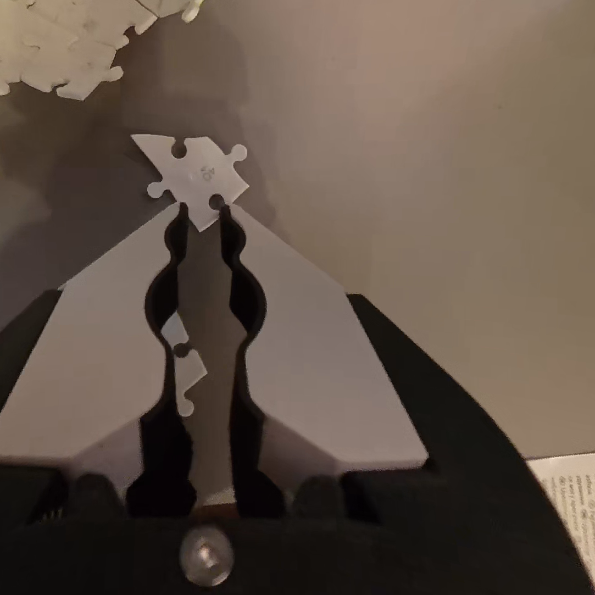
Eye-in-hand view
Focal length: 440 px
### the camera and the surface at (x=475, y=70) less than 9.6 cm apart? (yes/no)
no

### The surface at (x=521, y=40) — depth?
17.2 cm

### Depth estimate for the surface at (x=257, y=163), please.
15.4 cm

### Roughly how far is the surface at (x=475, y=70) from the surface at (x=521, y=40) in the actual scene?
2.0 cm

### How far off is the surface at (x=443, y=157) from the surface at (x=173, y=471)?
14.8 cm

### the surface at (x=579, y=184) further from lens than the surface at (x=173, y=471)
(yes/no)
yes

### Can you measure the surface at (x=579, y=184) to the surface at (x=223, y=505)?
17.2 cm

